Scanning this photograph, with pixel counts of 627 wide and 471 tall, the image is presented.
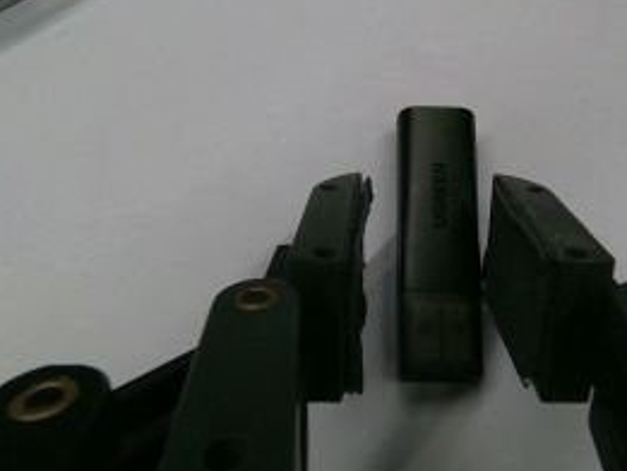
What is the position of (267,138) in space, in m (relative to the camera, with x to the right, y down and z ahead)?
(-0.011, -0.024, 0.131)

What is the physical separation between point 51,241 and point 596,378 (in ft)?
0.370

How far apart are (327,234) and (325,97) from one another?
2.62 inches

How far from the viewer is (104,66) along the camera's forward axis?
148 mm

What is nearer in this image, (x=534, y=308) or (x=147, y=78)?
(x=534, y=308)

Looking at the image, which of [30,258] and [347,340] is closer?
[347,340]

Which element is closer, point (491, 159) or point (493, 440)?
point (493, 440)

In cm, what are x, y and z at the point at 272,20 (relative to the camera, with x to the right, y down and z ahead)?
(-1.1, -6.1, 15.0)

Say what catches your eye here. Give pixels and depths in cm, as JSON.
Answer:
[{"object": "small black USB stick", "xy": [438, 243], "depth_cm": 9.9}]

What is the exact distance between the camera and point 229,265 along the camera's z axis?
116mm

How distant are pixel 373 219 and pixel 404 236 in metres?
0.013

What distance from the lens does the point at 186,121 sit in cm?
13.6

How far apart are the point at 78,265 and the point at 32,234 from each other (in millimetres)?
14

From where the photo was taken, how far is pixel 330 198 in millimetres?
89

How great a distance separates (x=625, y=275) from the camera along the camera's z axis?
0.344 ft

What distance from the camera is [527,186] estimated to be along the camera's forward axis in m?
0.087

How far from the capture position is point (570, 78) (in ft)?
0.428

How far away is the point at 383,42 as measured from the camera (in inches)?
5.60
